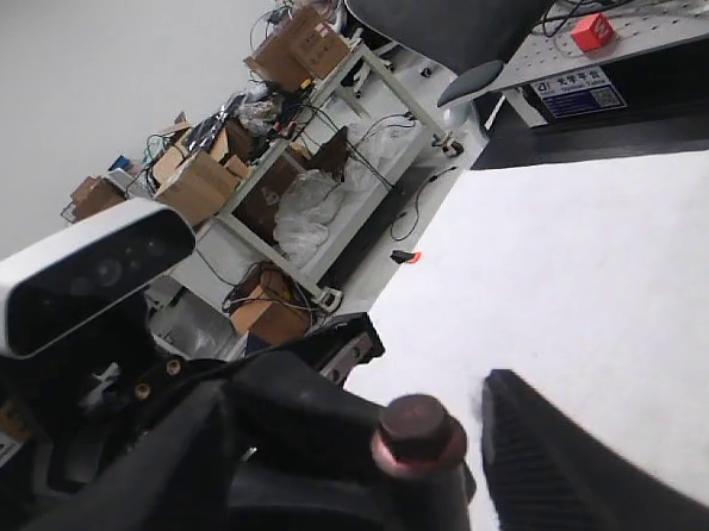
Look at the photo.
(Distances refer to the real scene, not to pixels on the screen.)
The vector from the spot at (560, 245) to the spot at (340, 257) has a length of 1.94 m.
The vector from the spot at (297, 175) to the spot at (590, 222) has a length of 2.02 m.
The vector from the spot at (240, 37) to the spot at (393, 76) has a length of 1.59 m.
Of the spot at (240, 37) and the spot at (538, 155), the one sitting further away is the spot at (240, 37).
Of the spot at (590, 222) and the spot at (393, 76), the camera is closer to the spot at (590, 222).
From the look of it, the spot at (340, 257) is 2.52 m from the camera.
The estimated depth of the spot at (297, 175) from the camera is 2.52 m.
